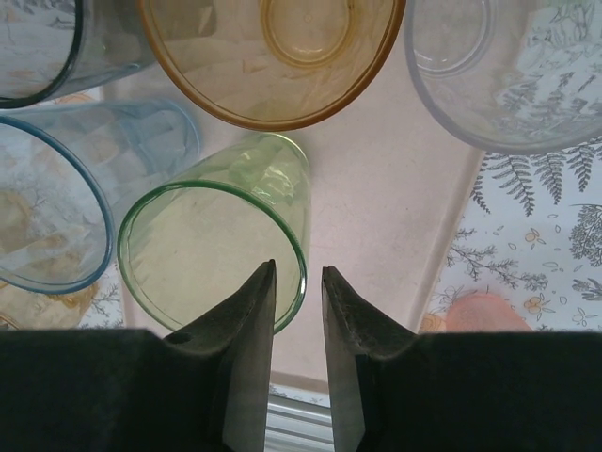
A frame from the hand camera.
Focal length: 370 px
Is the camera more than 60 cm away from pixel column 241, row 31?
no

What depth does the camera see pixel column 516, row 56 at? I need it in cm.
It's roughly 23.1 cm from the lens.

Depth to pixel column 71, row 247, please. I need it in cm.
17.9 cm or so.

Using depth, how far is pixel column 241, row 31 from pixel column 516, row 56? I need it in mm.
roughly 176 mm

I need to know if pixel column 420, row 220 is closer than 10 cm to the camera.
no

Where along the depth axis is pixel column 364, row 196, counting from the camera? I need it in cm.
Around 28.2 cm.

